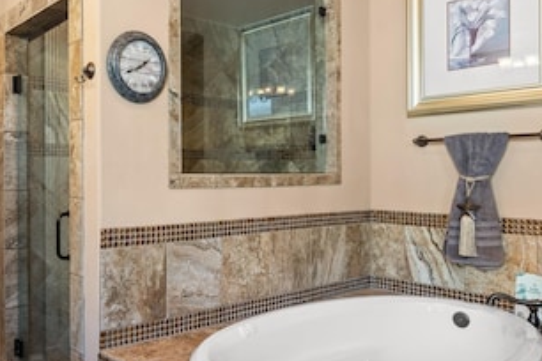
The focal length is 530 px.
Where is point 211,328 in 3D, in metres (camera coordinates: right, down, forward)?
(-0.26, 0.63, 2.29)

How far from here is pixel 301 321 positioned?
7.80ft

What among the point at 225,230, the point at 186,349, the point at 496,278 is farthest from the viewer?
the point at 496,278

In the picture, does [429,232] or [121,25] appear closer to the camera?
[121,25]

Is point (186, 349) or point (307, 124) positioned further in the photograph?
point (307, 124)

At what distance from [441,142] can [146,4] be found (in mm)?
1685

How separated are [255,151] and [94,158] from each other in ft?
2.95

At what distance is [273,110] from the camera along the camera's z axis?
109 inches

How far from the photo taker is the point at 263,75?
107 inches

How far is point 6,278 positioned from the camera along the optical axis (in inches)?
103

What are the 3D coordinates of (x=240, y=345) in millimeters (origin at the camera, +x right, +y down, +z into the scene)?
(-130, 634, 2070)

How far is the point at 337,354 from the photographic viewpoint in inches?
98.7

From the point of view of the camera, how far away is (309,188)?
9.29 feet

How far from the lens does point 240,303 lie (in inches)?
95.5

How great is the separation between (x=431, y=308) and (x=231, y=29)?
162 centimetres

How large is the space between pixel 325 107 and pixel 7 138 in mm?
1722

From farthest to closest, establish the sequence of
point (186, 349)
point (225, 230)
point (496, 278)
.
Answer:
1. point (496, 278)
2. point (225, 230)
3. point (186, 349)

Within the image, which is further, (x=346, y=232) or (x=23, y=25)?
(x=346, y=232)

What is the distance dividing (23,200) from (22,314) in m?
0.61

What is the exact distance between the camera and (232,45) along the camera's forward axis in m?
2.56

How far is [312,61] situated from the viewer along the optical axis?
9.80 ft

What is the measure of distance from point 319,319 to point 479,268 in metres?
0.90

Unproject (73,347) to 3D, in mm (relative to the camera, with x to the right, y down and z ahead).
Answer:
(-812, 691, 2086)
